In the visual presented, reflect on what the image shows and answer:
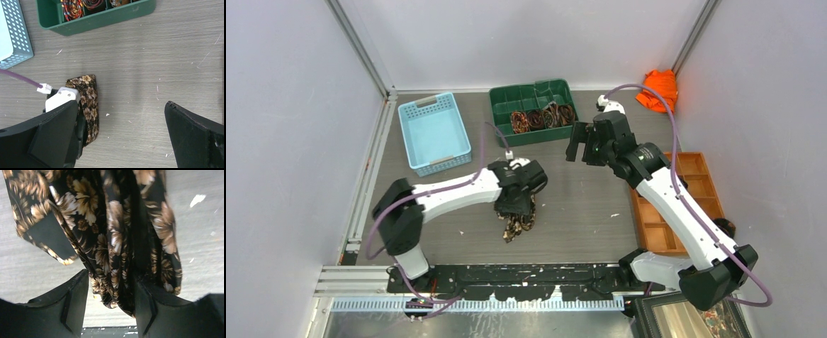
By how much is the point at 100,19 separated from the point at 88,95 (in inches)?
7.51

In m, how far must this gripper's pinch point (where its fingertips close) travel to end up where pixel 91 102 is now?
0.25

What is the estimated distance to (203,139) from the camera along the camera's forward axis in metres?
0.07

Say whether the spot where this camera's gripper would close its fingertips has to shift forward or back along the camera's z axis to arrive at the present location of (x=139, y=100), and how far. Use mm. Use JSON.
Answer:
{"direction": "forward", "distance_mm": 247}

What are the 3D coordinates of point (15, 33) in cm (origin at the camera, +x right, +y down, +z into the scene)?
(-27.6, -14.5, 45.4)

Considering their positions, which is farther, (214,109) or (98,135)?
(98,135)

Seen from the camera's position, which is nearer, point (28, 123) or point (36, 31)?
point (28, 123)

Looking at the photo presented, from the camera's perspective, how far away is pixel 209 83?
13.59 inches

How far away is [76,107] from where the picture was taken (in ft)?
0.50

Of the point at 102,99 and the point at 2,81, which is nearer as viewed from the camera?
the point at 102,99

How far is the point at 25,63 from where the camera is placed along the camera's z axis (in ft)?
1.68

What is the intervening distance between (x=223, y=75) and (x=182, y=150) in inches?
12.74

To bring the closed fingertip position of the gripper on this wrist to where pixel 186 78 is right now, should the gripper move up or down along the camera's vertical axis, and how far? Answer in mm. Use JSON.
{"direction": "up", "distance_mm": 32}

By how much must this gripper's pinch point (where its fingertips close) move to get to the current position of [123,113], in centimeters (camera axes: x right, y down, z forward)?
(2.4, 5.9, 25.8)

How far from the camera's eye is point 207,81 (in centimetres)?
34.6

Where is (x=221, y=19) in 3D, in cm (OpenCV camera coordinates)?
(26.2, -15.5, 34.3)

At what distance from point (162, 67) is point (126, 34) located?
0.428ft

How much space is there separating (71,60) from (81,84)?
0.381ft

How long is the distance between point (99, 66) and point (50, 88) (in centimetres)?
16.6

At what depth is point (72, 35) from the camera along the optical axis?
46.2cm

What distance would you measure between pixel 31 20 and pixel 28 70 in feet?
0.53

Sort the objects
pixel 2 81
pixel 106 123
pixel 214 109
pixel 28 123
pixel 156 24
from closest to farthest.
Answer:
pixel 28 123
pixel 214 109
pixel 156 24
pixel 106 123
pixel 2 81

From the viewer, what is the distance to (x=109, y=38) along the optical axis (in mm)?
426

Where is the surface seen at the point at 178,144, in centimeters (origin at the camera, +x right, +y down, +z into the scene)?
(5.0, 4.6, 11.0)

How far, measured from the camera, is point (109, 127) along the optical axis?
419mm

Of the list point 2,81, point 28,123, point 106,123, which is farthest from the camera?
point 2,81

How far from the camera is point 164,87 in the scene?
14.85 inches
